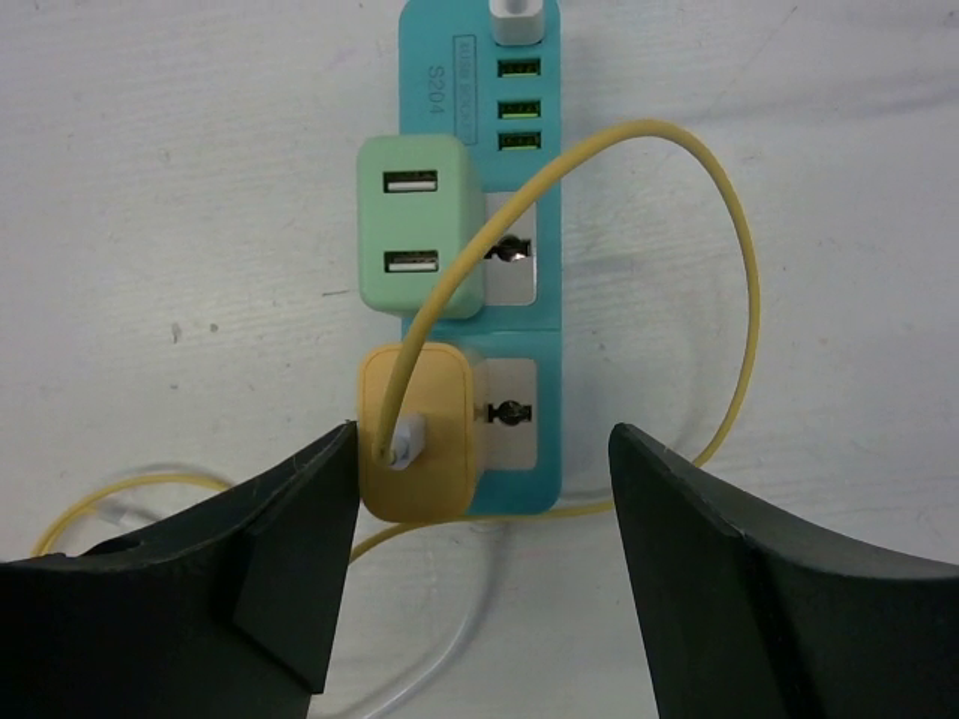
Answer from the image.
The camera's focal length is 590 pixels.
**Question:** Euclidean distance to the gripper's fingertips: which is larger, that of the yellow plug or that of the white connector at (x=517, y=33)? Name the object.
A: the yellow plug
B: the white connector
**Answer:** B: the white connector

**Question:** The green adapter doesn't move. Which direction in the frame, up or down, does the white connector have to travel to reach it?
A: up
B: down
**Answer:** B: down

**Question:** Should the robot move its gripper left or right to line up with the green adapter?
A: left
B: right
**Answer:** A: left

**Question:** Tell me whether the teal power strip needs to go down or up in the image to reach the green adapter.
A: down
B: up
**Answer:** A: down

